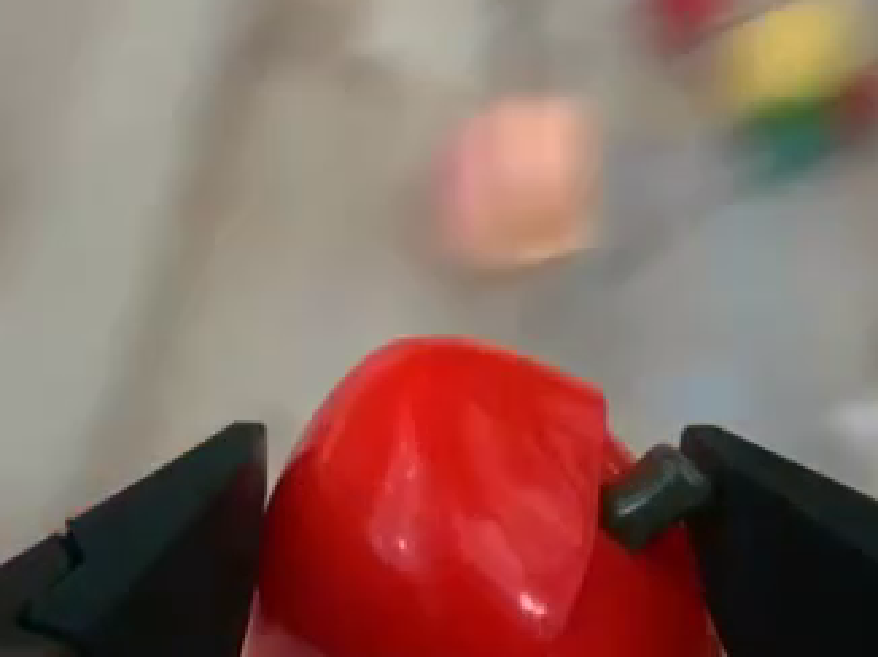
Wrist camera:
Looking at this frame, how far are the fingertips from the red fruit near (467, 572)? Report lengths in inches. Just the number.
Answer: 1.1
